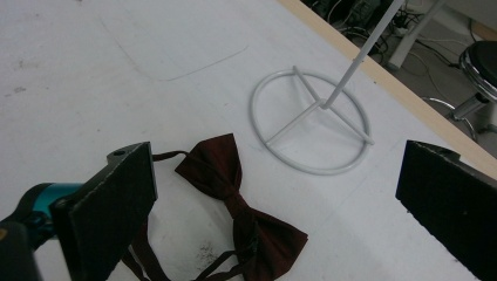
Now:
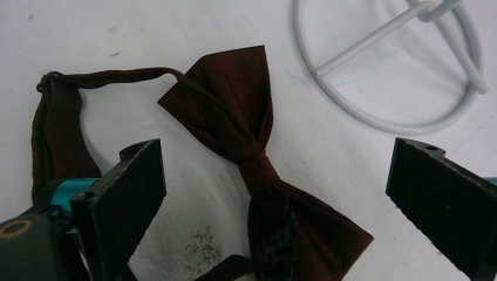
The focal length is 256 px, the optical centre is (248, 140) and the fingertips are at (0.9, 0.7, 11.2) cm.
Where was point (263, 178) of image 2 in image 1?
[239, 206]
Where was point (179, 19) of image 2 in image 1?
[183, 121]
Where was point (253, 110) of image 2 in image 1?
[230, 169]
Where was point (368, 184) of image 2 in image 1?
[308, 208]
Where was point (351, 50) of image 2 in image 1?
[286, 128]
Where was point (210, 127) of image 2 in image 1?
[206, 181]
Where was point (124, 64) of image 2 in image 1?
[153, 151]
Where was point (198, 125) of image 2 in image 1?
[199, 181]
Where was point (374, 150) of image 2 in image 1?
[309, 187]
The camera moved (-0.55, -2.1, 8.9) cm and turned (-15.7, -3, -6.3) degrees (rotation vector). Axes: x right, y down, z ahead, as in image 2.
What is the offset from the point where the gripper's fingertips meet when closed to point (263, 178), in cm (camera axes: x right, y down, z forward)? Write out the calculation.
Same point in image 1: (239, 206)
Lens distortion: small
Corrected for the turn = (239, 206) rotated by (15.7, 3, 6.3) degrees = (249, 134)
Disparity in y = 134 - 178 = -44 px
Pixels from centre = 134 - 140 = -6 px
Depth = (focal length × move down - pixels from centre × move ahead) / disparity = (256 × (-2.1) - (-6) × 8.9) / (-44) = (-537.6 - (-53.4)) / (-44) = -484.2 / (-44) = 11.0 cm
Right of the camera = (x - centre x) × depth / focal length = (263 - 248) × 11.0 / 256 = 0.6 cm
Down from the camera = (y - centre y) × depth / focal length = (178 - 140) × 11.0 / 256 = 1.6 cm
From the fingertips = (right, down, depth) - fingertips = (0.6, 1.6, 11.0) - (0.9, 0.7, 11.2) = (-0.3, 0.9, -0.2) cm
Between the fingers? yes
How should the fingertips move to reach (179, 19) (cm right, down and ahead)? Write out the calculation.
Same point in image 1: (183, 121)
Lens distortion: small, but the shift is too small to rely on once the turn is undone
Estimated depth ≈ 14.3 cm
Right of the camera = (x - centre x) × depth / focal length = (179 - 248) × 14.3 / 256 = -3.9 cm
Down from the camera = (y - centre y) × depth / focal length = (19 - 140) × 14.3 / 256 = -6.8 cm
From the fingertips = (right, down, depth) - fingertips = (-3.9, -6.8, 14.3) - (0.9, 0.7, 11.2) = (-4.8, -7.5, 3.1) cm
Between the fingers? no
